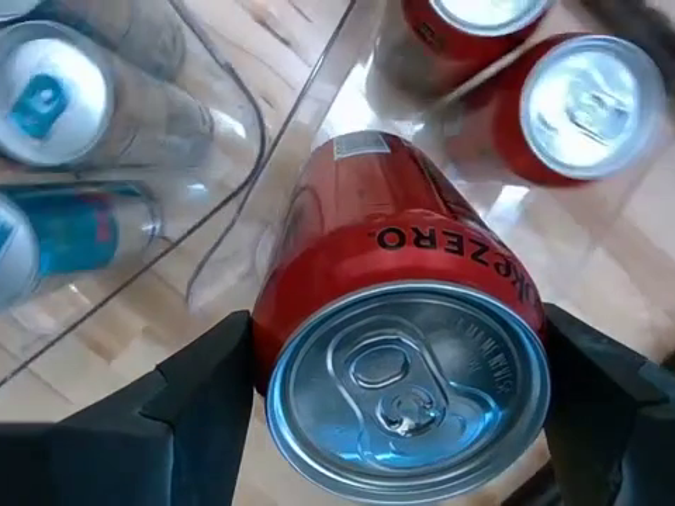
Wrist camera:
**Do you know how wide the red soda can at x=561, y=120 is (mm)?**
60 mm

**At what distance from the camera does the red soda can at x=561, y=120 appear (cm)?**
18.2 cm

